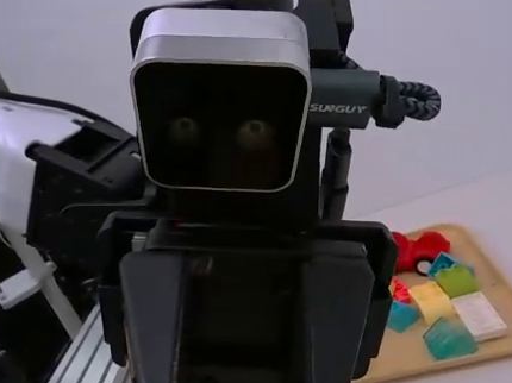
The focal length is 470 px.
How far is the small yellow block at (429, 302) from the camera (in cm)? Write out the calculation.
True span ≈ 3.3 cm
Opposite edges: (418, 308), (446, 294)
Span in the image = √((446 - 418)² + (308 - 294)²) = 31 px
Distance = focal length · true span / span in the image = 470 · 3.3 / 31 = 50.0 cm
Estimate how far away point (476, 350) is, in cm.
44.6
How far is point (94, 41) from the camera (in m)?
0.687
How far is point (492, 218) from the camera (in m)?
0.632
